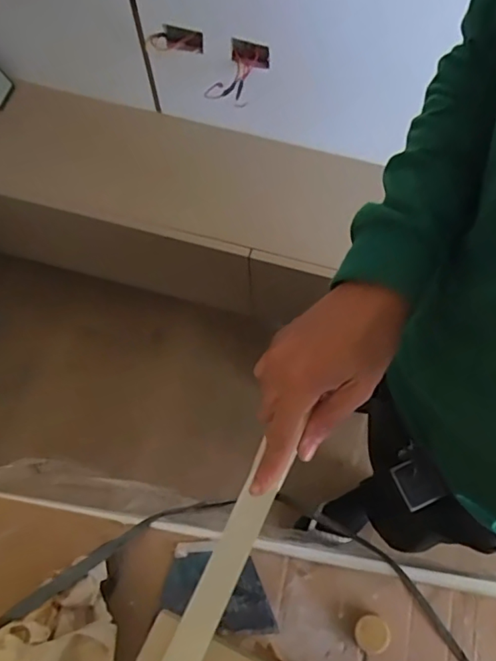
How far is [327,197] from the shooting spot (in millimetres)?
1211

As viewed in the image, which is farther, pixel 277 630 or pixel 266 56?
pixel 266 56

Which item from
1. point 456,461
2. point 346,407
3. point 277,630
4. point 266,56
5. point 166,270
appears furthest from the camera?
point 166,270

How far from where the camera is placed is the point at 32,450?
1.444 m

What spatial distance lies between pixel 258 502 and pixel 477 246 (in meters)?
0.239

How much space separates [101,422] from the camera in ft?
4.874

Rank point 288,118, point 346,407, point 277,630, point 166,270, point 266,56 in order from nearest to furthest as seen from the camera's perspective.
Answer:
point 346,407 → point 277,630 → point 266,56 → point 288,118 → point 166,270

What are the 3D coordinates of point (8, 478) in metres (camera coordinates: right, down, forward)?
(-0.299, 0.186, 0.673)

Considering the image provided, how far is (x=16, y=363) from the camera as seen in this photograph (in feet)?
4.670

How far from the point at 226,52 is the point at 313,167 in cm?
29.7

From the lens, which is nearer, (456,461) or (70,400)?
(456,461)

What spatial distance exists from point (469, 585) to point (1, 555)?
54.4 centimetres

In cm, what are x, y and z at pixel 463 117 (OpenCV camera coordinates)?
(16.3, -16.0, 40.3)

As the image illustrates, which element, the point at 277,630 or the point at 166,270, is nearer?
the point at 277,630

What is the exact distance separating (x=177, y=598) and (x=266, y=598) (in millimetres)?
100

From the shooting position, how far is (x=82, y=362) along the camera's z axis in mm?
1458

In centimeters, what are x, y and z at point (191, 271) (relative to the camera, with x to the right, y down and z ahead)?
(-14.3, -14.9, 138.1)

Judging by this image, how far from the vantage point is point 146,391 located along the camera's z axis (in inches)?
59.01

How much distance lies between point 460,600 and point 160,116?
40.73 inches

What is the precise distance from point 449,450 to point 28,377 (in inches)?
47.69

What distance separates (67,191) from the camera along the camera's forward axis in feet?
3.626

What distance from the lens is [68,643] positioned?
453 mm

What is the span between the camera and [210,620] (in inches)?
14.23
